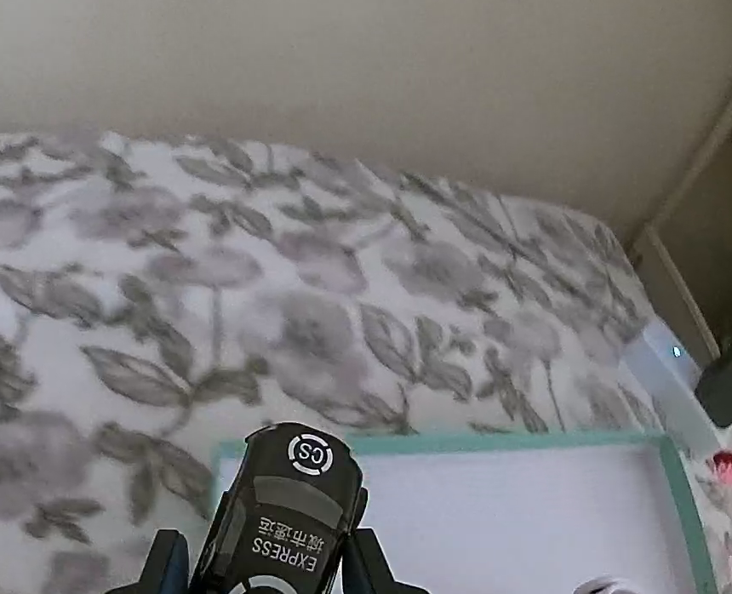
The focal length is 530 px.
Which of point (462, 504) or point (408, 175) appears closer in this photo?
point (462, 504)

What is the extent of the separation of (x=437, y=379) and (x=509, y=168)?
29.9 cm

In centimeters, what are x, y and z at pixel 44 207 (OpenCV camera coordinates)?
(-21.0, -7.1, 30.3)

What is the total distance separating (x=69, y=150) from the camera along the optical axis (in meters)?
0.350

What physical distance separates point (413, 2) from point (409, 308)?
0.869ft

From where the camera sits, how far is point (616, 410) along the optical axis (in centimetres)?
34.0

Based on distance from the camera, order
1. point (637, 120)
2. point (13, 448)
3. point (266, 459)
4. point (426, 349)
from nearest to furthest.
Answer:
point (266, 459) < point (13, 448) < point (426, 349) < point (637, 120)

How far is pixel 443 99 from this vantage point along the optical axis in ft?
1.497

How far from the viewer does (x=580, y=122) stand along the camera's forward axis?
489mm

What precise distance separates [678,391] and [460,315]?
0.624 ft

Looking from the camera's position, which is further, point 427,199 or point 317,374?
point 427,199

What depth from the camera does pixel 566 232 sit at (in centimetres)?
47.7

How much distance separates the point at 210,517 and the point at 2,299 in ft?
0.544

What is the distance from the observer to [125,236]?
30.3 centimetres

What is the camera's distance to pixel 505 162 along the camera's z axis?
509 millimetres

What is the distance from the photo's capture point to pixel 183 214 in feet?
1.084

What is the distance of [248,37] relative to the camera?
38.7 centimetres

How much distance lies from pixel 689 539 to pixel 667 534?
18 millimetres

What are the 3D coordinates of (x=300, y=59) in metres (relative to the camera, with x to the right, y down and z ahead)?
(-0.045, -0.202, 0.409)

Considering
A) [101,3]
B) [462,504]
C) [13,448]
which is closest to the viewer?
[13,448]

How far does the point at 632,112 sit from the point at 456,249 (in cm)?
29.3

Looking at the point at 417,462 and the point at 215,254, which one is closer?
the point at 417,462

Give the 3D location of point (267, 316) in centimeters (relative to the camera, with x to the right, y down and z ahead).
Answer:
(-5.3, 1.0, 28.0)
